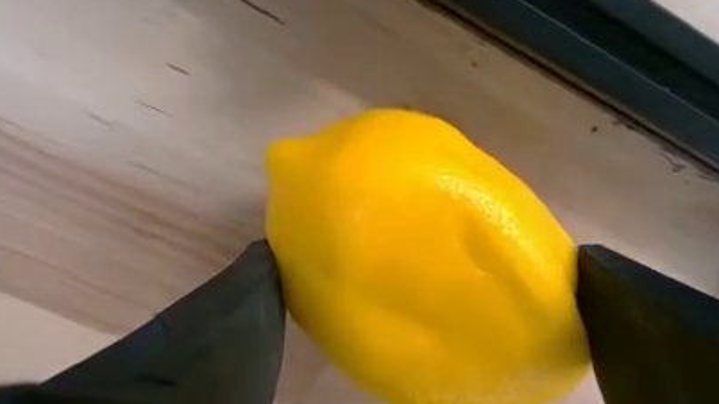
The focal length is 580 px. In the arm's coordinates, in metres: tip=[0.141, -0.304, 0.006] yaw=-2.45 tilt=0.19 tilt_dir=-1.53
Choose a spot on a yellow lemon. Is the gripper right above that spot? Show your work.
Yellow lemon: pixel (421, 263)
Where the gripper would land: (448, 270)
Offset right in the picture ~ -0.008 m
Offset up in the picture ~ 0.008 m
Picture right, in the arm's axes = (cos(yaw), sin(yaw)) = (cos(-2.45), sin(-2.45)) = (-0.770, -0.638)
Picture up, in the arm's axes = (-sin(yaw), cos(yaw)) = (0.638, -0.770)
Move = offset right * picture right + offset up * picture up = -0.008 * (-0.770, -0.638) + 0.008 * (0.638, -0.770) = (0.011, -0.001) m
Goal = tip + move = (0.141, -0.304) + (0.011, -0.001) = (0.152, -0.305) m
Distance to move = sqrt(0.011**2 + (-0.001)**2) = 0.011 m
Lined up (within 0.02 m)? 0.011 < 0.02, so yes
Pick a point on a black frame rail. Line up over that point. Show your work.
Black frame rail: pixel (646, 61)
Where the gripper would land: (448, 270)
Offset right in the picture ~ 0.042 m
Offset up in the picture ~ 0.039 m
Picture right, in the arm's axes = (cos(yaw), sin(yaw)) = (cos(-2.45), sin(-2.45)) = (-0.770, -0.638)
Picture up, in the arm's axes = (-sin(yaw), cos(yaw)) = (0.638, -0.770)
Move = offset right * picture right + offset up * picture up = 0.042 * (-0.770, -0.638) + 0.039 * (0.638, -0.770) = (-0.007, -0.057) m
Goal = tip + move = (0.141, -0.304) + (-0.007, -0.057) = (0.134, -0.361) m
Distance to move = sqrt((-0.007)**2 + (-0.057)**2) = 0.057 m
Lined up to begin with (within 0.02 m)? 0.057 >= 0.02, so no
